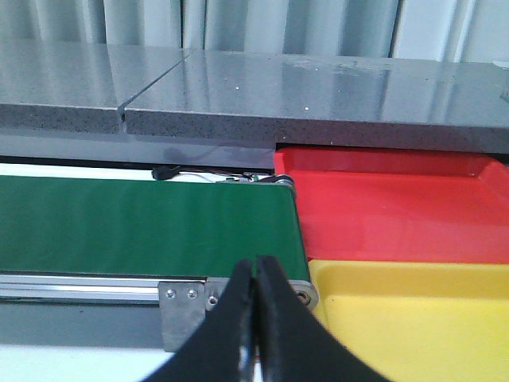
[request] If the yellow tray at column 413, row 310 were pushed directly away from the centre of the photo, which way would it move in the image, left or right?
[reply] right
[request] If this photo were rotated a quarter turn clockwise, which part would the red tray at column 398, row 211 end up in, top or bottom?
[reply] bottom
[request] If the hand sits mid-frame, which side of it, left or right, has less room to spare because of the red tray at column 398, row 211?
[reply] right
